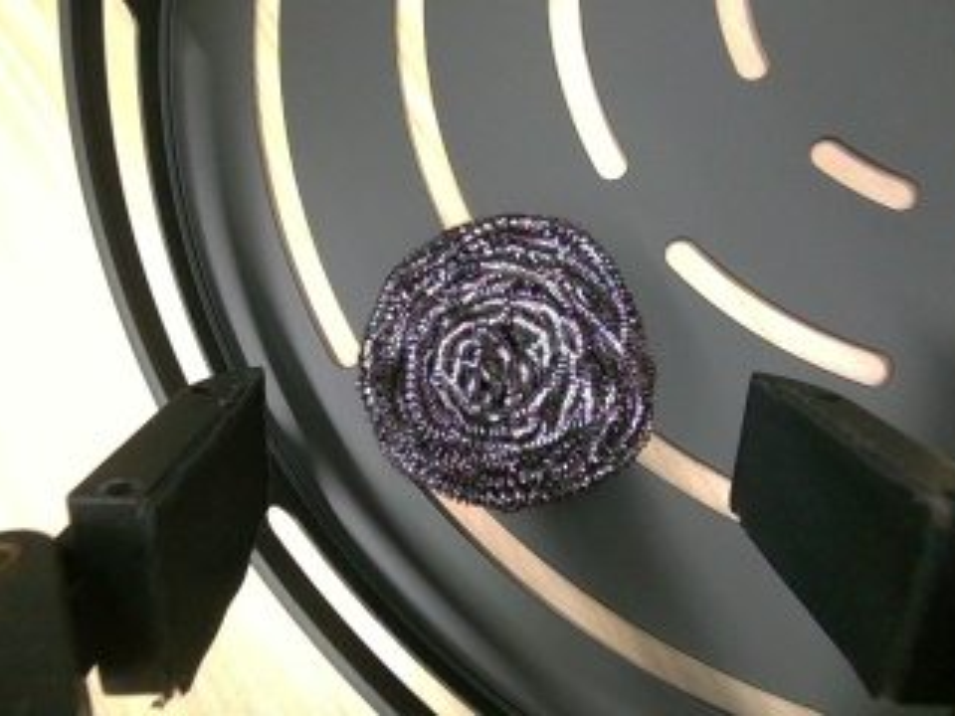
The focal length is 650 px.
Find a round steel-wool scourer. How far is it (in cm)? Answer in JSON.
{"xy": [505, 365], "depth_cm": 12.0}
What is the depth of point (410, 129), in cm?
16.9
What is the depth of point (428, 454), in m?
0.12
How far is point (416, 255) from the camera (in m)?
0.13
